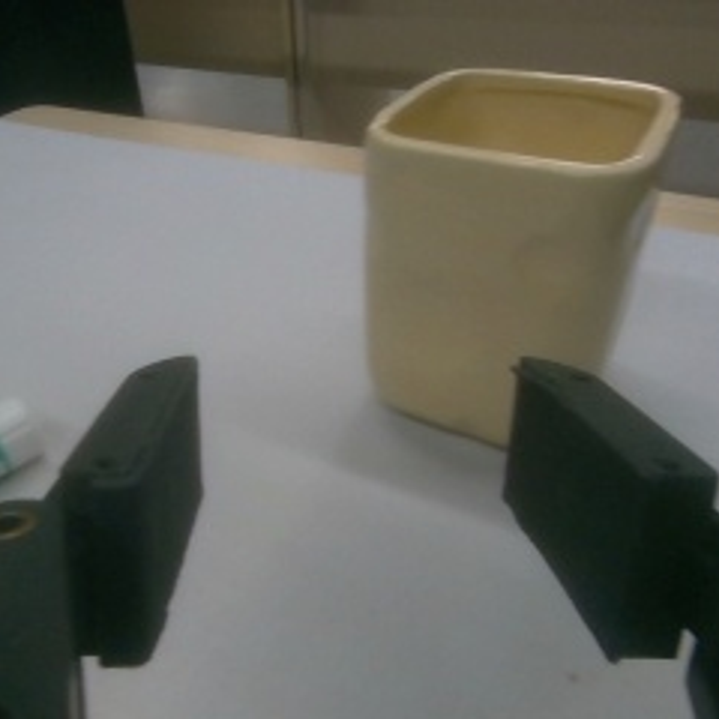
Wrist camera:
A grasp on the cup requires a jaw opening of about 3 inches.
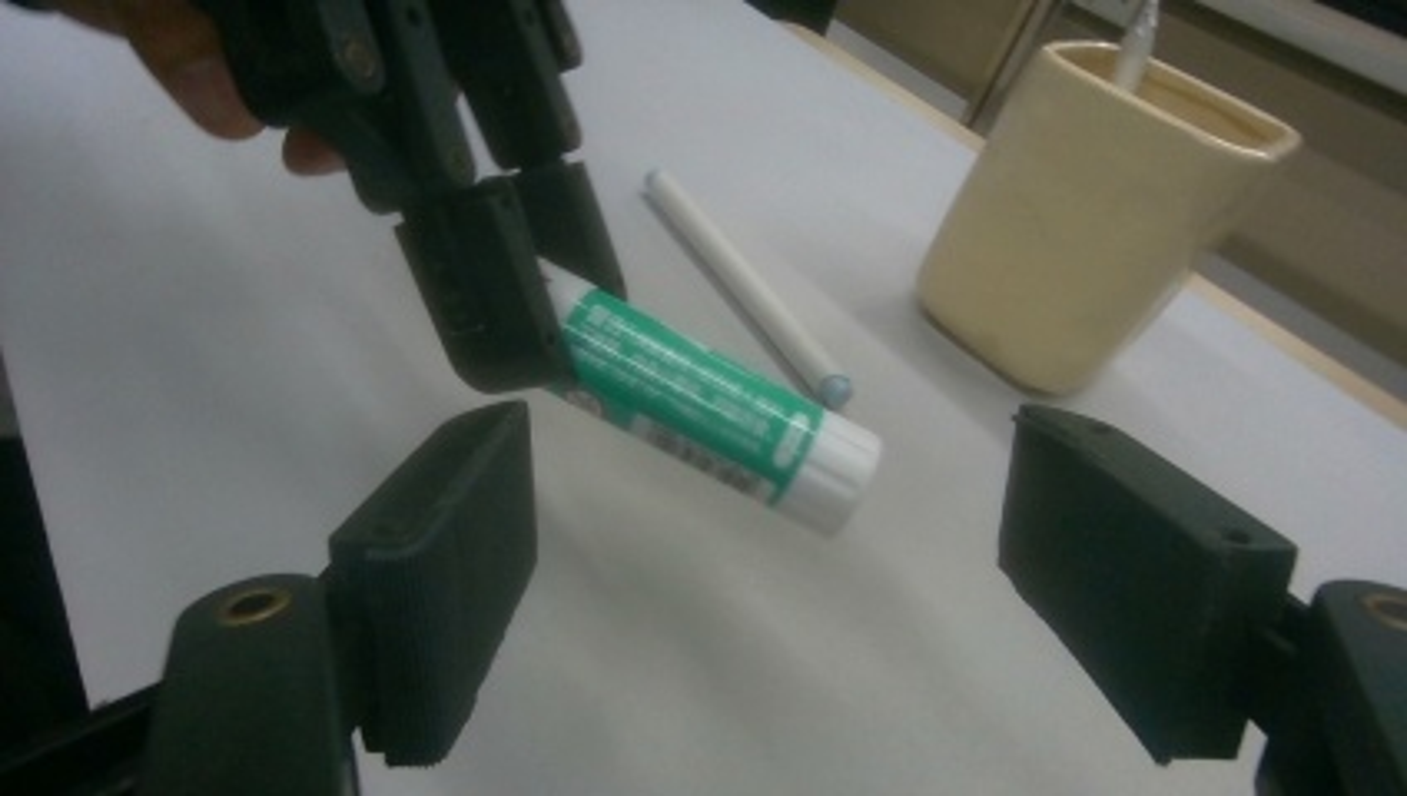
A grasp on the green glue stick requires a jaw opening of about 1 inch.
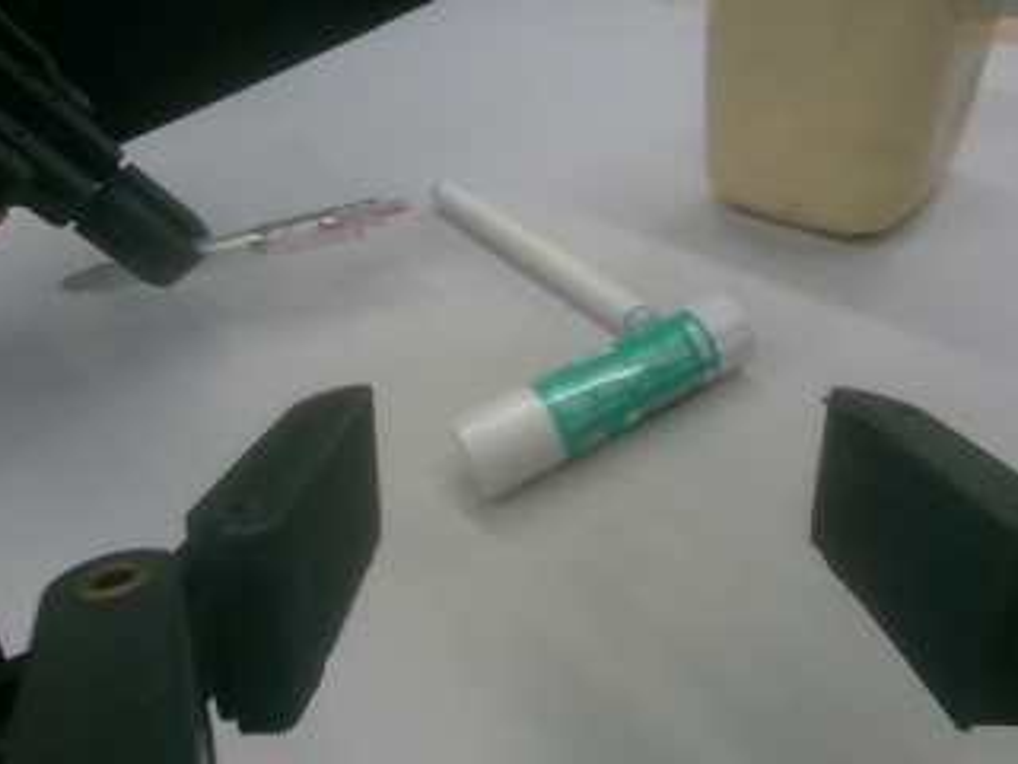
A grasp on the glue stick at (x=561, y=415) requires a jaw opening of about 1 inch.
